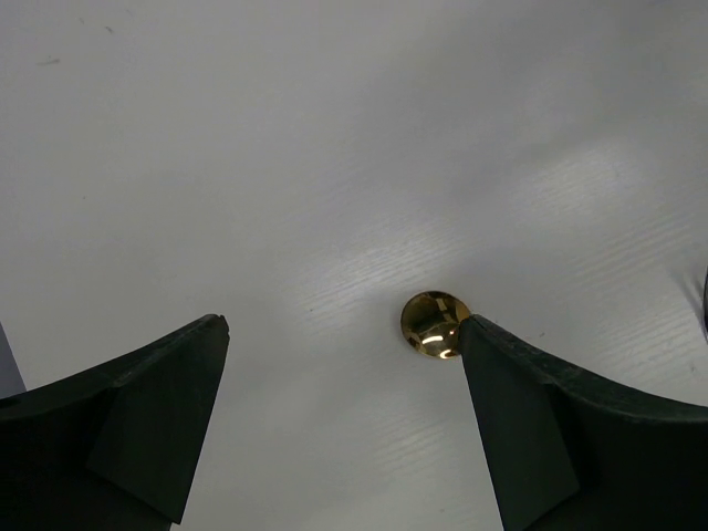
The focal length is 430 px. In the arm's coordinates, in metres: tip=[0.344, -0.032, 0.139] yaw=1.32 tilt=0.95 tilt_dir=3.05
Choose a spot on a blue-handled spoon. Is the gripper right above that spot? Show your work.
Blue-handled spoon: at (434, 324)
Going straight down, the gripper lands at: (392, 305)
Offset right in the image: about 0.026 m
Offset up in the image: about -0.011 m
Image right, in the arm's axes = (cos(yaw), sin(yaw)) = (cos(1.32), sin(1.32)) = (0.248, 0.969)
Image up, in the arm's axes = (-sin(yaw), cos(yaw)) = (-0.969, 0.248)
Move = offset right * image right + offset up * image up = 0.026 * (0.248, 0.969) + (-0.011) * (-0.969, 0.248) = (0.017, 0.022) m
New position = tip + move = (0.344, -0.032) + (0.017, 0.022) = (0.361, -0.010) m
Length of the move = sqrt(0.017^2 + 0.022^2) = 0.028 m
Lined up (within 0.02 m)? 0.028 >= 0.02, so no
